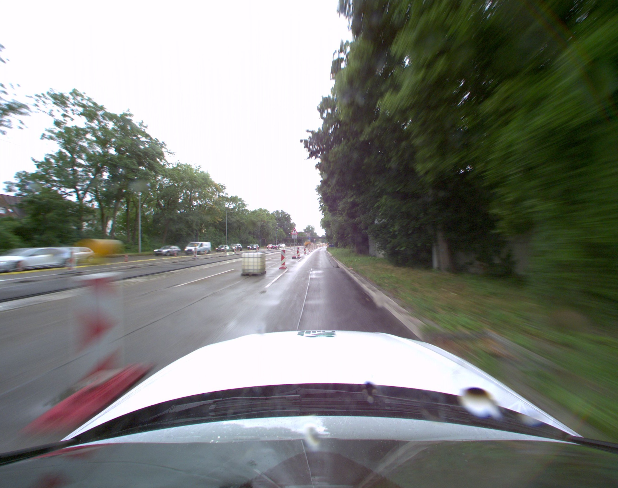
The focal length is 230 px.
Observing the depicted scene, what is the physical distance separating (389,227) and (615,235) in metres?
8.16

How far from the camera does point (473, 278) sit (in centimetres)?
788

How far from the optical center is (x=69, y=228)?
22.2 metres

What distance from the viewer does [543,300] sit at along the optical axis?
419 cm

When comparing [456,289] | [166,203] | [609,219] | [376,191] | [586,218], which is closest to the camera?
[609,219]

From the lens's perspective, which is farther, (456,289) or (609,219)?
(456,289)

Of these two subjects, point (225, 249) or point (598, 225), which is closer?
point (598, 225)

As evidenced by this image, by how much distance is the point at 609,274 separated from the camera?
135 inches

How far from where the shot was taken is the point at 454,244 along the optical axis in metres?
9.61

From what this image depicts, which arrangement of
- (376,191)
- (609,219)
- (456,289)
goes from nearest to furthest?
(609,219)
(456,289)
(376,191)

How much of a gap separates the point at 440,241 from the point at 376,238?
3.20 m

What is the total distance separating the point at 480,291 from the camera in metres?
5.84

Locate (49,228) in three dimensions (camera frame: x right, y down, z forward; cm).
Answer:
(-2508, -130, 2201)

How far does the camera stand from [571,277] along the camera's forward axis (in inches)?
140

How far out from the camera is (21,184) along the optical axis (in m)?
27.2

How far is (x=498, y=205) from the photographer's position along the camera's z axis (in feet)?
17.6

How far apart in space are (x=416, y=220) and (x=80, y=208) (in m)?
29.8

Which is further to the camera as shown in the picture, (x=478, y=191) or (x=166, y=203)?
(x=166, y=203)

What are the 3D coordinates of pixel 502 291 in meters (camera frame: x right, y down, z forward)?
(4.62, 1.17, 5.64)

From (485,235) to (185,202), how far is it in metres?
47.2

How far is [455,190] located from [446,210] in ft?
2.69

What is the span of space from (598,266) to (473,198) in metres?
6.27

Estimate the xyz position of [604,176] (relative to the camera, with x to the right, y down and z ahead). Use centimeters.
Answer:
(414, -93, 328)
